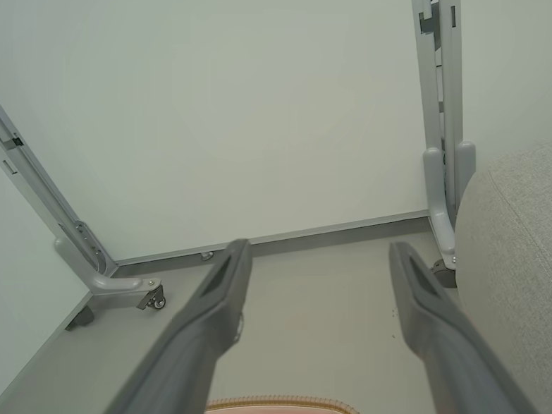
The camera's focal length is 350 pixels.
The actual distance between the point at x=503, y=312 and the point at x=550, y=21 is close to 57.0 centimeters.
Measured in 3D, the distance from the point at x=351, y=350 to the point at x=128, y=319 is 63.6 centimeters.
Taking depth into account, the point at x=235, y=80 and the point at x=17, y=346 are 75.8 centimeters apart.
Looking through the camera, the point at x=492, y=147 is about 70.7 centimeters away.
